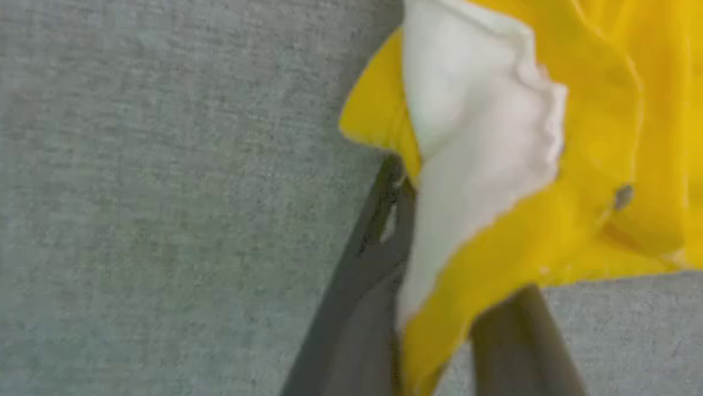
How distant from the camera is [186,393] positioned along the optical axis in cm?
11.6

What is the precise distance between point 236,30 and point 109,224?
40mm

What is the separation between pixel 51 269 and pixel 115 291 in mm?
11

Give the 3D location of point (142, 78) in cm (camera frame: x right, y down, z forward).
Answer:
(-3.5, -2.1, 9.9)

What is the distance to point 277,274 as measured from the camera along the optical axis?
0.372 feet

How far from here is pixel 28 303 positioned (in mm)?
104

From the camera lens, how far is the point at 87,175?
0.331 ft

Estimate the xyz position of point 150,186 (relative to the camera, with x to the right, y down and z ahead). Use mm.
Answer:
(-35, -2, 104)

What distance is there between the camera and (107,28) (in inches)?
3.77

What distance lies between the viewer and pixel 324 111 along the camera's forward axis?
0.352 ft

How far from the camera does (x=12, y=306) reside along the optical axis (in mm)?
104

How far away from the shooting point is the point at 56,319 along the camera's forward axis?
0.347 ft

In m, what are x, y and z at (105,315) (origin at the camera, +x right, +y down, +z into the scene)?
(-0.043, 0.020, 0.107)

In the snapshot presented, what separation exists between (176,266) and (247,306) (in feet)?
0.051

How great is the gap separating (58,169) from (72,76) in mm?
16

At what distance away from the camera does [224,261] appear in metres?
0.110
